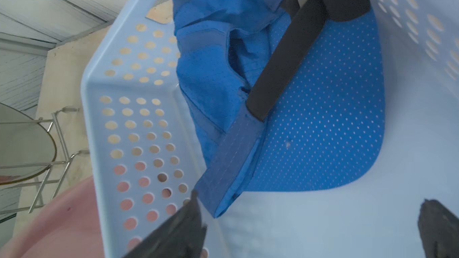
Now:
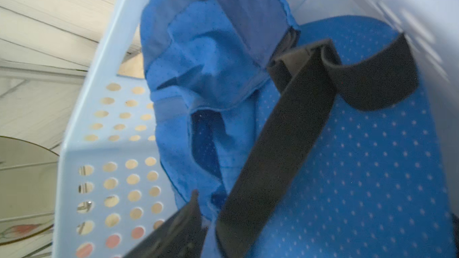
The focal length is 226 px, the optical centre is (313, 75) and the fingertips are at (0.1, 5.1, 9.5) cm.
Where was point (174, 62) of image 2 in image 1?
[200, 7]
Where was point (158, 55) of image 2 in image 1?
[187, 0]
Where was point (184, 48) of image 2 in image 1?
out of view
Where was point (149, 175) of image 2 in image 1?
[156, 111]
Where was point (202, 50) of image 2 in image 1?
out of view
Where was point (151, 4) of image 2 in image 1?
out of view
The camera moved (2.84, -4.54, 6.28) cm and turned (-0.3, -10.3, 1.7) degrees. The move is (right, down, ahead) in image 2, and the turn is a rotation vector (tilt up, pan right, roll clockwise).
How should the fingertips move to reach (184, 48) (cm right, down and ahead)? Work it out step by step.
Same point in image 1: out of view, so can't triangulate
Estimated depth ≈ 12.5 cm
Right of the camera = (x − centre x) × depth ÷ focal length = (184 − 313) × 12.5 ÷ 226 = -7.1 cm
Down from the camera = (y − centre y) × depth ÷ focal length = (48 − 75) × 12.5 ÷ 226 = -1.5 cm
From the fingertips = (right, down, depth) − fingertips = (-7.1, -1.5, 12.5) − (0.1, 5.1, 9.5) = (-7.2, -6.6, 3.0) cm
Between the fingers? no
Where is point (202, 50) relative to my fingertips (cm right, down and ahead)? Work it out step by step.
Same point in image 1: out of view, so can't triangulate
Estimated depth ≈ 12.3 cm
Right of the camera = (x − centre x) × depth ÷ focal length = (202 − 313) × 12.3 ÷ 226 = -6.0 cm
Down from the camera = (y − centre y) × depth ÷ focal length = (50 − 75) × 12.3 ÷ 226 = -1.4 cm
From the fingertips = (right, down, depth) − fingertips = (-6.0, -1.4, 12.3) − (0.1, 5.1, 9.5) = (-6.1, -6.5, 2.8) cm
Between the fingers? no
